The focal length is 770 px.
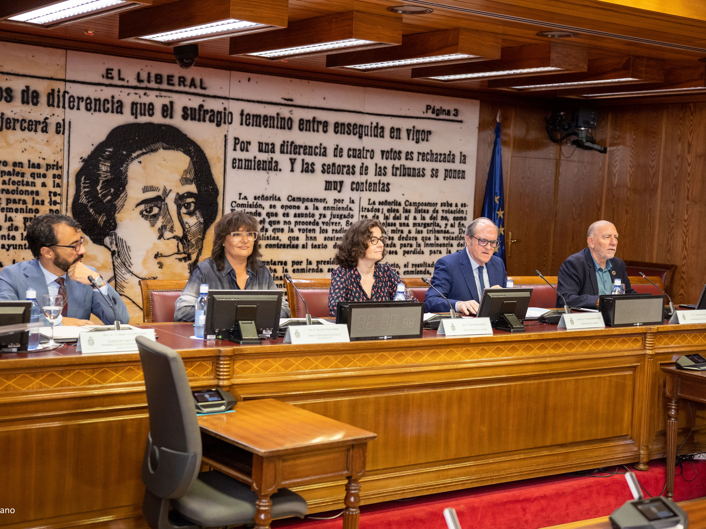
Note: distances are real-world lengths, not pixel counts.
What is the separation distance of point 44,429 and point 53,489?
0.68ft

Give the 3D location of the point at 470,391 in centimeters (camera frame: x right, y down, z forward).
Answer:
(53, 57, 344)

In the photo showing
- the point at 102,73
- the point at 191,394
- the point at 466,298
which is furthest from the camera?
the point at 102,73

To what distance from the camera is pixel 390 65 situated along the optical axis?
532 centimetres

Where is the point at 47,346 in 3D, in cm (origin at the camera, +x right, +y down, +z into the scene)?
(-107, 29, 270)

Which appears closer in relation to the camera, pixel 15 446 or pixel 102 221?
pixel 15 446

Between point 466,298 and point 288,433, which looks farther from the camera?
point 466,298

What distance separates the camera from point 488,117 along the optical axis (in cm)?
713

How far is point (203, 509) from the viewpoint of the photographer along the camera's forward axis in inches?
88.6

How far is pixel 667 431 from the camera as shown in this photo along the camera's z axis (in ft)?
12.8

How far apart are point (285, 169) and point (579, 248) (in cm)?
330

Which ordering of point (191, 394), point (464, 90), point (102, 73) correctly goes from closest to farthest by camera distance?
point (191, 394)
point (102, 73)
point (464, 90)

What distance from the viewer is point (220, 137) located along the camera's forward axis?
5749 millimetres

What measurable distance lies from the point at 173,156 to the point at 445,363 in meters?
3.05

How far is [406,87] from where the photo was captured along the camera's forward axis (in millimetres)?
6596

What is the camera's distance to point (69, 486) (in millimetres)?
2577

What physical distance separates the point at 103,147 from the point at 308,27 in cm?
176

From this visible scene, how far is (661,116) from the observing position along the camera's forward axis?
7.10m

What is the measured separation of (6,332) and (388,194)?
16.4 ft

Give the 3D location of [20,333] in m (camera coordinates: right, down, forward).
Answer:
(-1.12, 0.23, 2.58)

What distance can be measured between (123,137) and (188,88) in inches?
24.2

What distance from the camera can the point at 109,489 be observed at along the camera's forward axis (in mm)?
2651

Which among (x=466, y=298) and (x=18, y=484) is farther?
(x=466, y=298)
